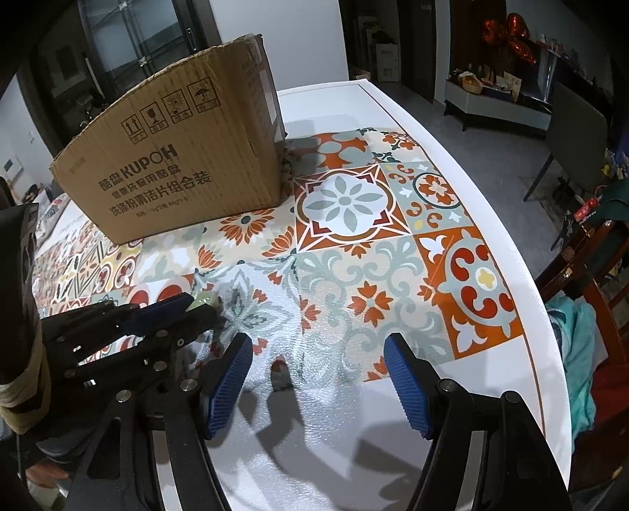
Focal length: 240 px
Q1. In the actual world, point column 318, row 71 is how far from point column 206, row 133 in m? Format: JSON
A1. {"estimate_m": 1.234}

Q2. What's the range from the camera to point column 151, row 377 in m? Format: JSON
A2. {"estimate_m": 0.084}

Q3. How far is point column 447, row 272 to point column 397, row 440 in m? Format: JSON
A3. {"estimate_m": 0.116}

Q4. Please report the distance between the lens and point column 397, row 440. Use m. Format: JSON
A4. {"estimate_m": 0.107}

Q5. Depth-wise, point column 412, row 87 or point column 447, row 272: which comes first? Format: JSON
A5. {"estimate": "point column 447, row 272"}

